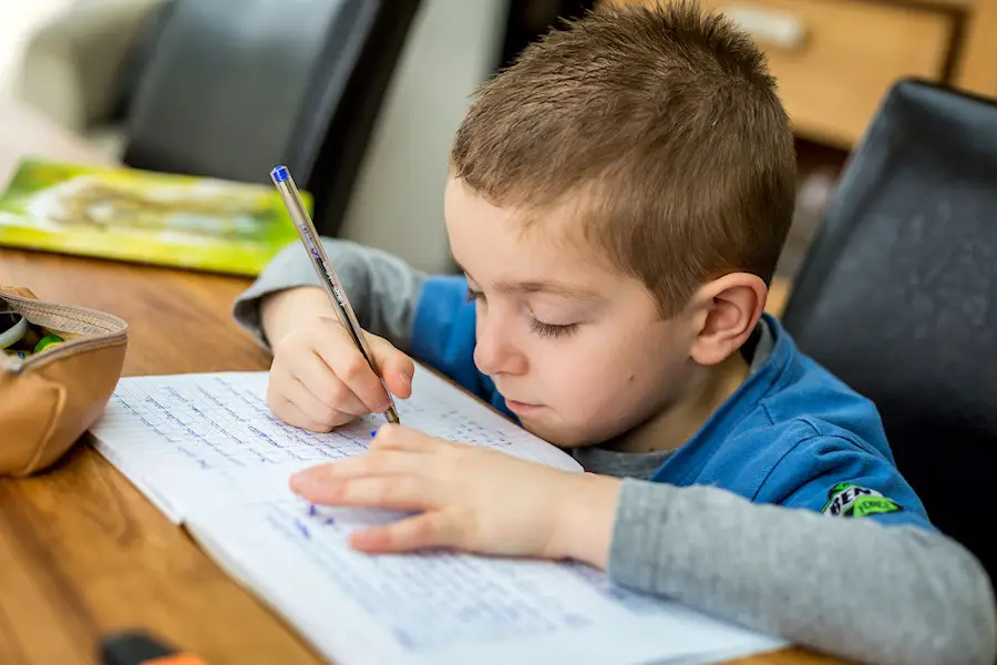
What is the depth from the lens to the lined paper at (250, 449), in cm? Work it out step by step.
Edges: (93, 428), (578, 467)
Actual size parallel to the image plane: about 24.9 cm
Size in pixels = sqrt((578 - 93)^2 + (467 - 428)^2) = 487 px
Focal length: about 2140 px
Depth = focal length * actual size / size in pixels = 2140 * 24.9 / 487 = 109.4 cm
